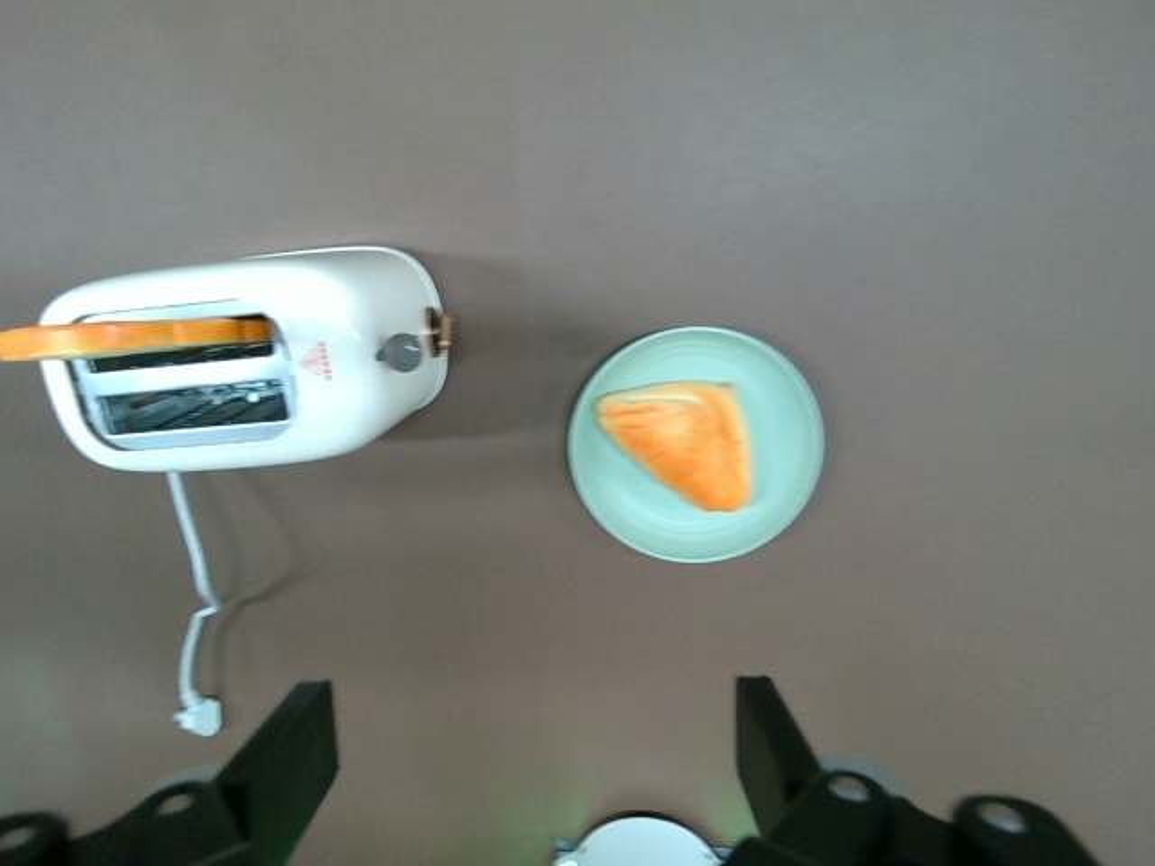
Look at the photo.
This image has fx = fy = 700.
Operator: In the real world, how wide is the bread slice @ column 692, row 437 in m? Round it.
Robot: 0.10 meters
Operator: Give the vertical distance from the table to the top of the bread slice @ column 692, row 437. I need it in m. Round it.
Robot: 0.04 meters
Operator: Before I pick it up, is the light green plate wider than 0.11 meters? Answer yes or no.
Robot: yes
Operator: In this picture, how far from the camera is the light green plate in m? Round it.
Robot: 0.56 meters
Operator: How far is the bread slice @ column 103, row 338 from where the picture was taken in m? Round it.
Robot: 0.36 meters
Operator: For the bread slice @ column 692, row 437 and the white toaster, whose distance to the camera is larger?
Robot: the bread slice
